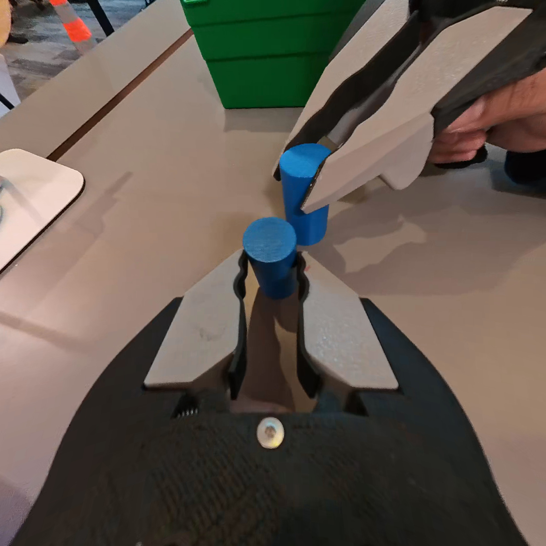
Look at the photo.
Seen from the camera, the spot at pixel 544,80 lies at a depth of 0.10 metres.
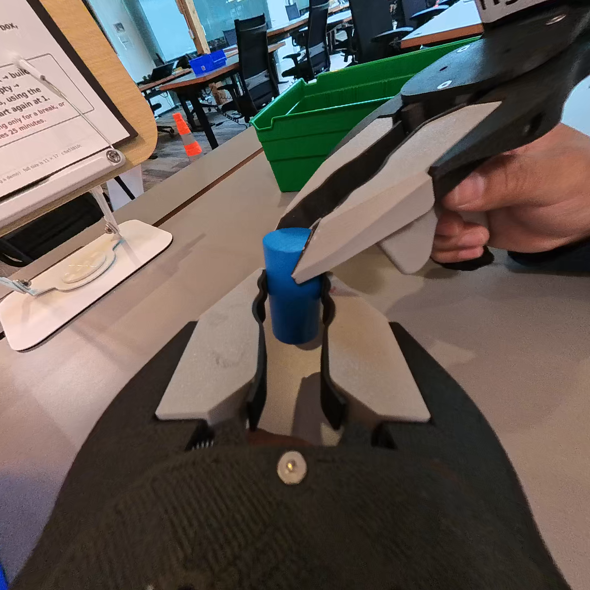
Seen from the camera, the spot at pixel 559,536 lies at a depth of 0.11 metres.
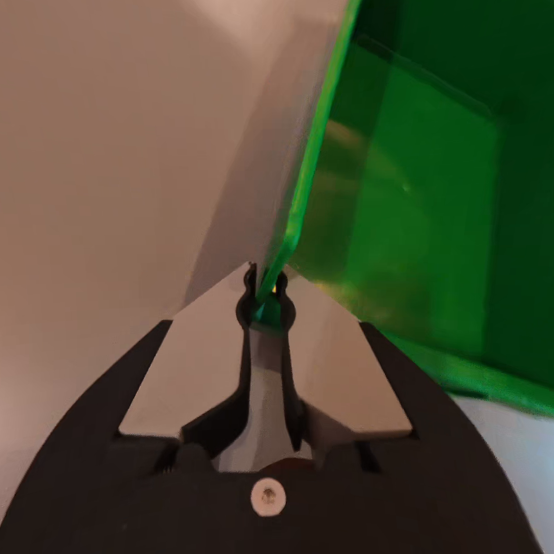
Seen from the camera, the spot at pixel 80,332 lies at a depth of 0.15 metres.
